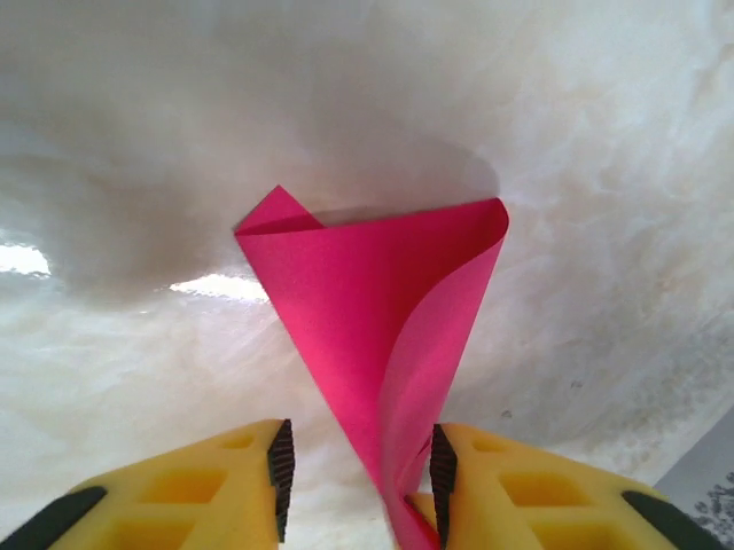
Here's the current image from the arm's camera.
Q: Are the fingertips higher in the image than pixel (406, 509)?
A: yes
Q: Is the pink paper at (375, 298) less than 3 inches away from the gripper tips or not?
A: yes
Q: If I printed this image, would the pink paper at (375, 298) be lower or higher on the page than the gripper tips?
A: higher
